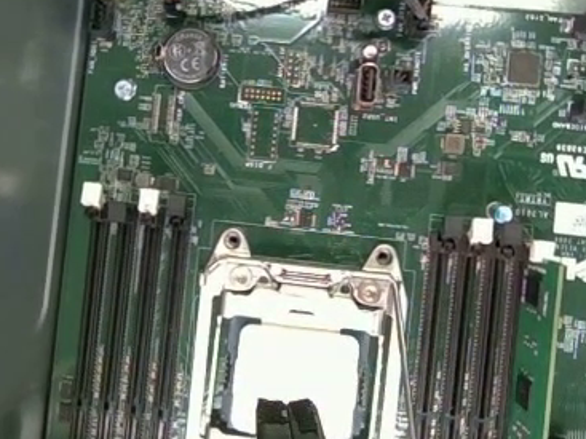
Under 10 centimetres from the camera, the thin silver windowed cpu cover near (x=216, y=332)? Write 1 for yes and 0 for no.
Answer: 0
The spot at (x=224, y=324) is how far from the camera, in cm?
Answer: 23.3
So how far away from us is the spot at (x=452, y=63) in this picture, in cm?
Answer: 23.3
the depth at the small flat silver-grey square cpu near (x=291, y=366), in cm?
Answer: 23.0
Depth estimate for the spot at (x=90, y=107), please. Use cm.
Answer: 23.3
Range to the spot at (x=481, y=163), in cm?
Answer: 23.5
How far does the spot at (x=316, y=248) lie from the point of view of this shot, in cm?
Answer: 23.6
Camera distance of the spot at (x=398, y=332), in cm?
Answer: 23.4
